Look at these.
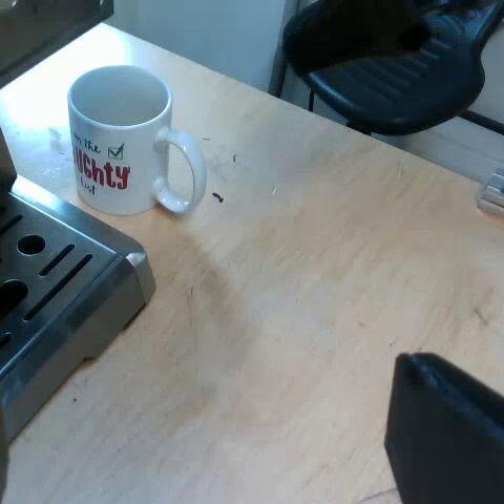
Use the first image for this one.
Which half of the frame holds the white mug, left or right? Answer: Left
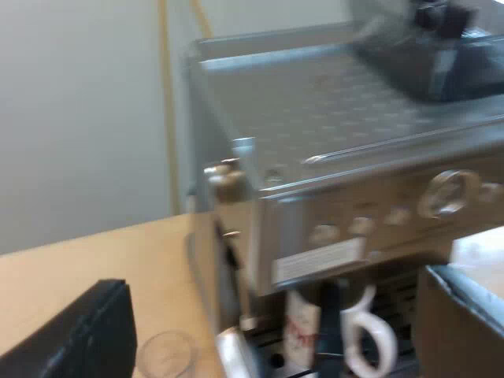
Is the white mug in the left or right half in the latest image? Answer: Right
